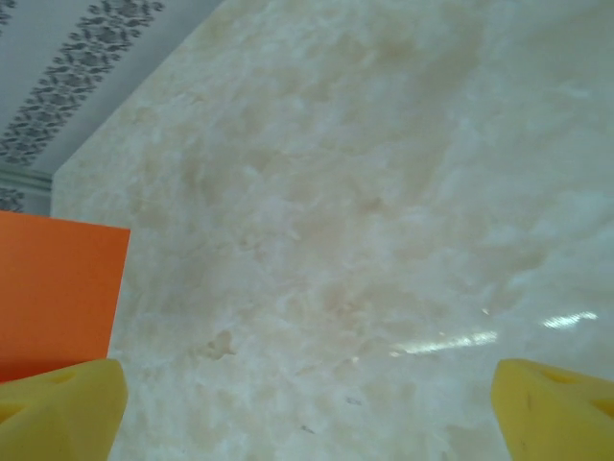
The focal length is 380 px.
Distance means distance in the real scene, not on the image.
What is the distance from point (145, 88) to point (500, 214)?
1.795 feet

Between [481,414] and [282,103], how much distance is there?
31.7 centimetres

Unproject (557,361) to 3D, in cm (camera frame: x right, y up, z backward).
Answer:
(14.2, -7.2, -21.2)

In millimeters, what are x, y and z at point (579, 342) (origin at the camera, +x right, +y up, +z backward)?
(151, -60, -207)

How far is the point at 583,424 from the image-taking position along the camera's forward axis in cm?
6.4

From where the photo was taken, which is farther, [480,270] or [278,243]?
[278,243]

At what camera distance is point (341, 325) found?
303 millimetres

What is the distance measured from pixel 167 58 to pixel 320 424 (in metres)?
0.53

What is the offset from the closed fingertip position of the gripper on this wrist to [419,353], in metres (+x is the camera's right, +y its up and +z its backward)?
(0.077, -0.047, -0.167)

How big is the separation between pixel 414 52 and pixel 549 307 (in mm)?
212

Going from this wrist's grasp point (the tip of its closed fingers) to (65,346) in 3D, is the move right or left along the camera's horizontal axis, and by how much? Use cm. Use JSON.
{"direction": "left", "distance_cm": 14.8}

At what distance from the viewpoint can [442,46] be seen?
0.28m

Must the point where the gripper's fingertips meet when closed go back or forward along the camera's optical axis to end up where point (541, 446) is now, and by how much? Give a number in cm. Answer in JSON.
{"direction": "back", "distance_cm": 1.8}

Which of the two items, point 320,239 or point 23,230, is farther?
point 320,239

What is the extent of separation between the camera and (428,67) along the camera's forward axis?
28.9cm

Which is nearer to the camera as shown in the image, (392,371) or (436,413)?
(436,413)

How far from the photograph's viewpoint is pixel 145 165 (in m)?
0.54

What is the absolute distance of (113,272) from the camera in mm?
246

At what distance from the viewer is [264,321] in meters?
0.35

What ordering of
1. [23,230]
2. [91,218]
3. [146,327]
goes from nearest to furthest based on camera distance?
[23,230], [146,327], [91,218]

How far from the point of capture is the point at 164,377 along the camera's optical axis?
1.434 feet

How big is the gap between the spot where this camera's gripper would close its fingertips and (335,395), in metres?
0.22

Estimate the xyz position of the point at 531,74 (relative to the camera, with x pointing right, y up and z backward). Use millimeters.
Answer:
(146, 104, -243)

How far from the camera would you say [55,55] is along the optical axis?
0.59 m

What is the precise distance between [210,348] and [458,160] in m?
0.30

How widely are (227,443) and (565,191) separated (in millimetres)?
351

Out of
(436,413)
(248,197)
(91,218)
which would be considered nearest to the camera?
(436,413)
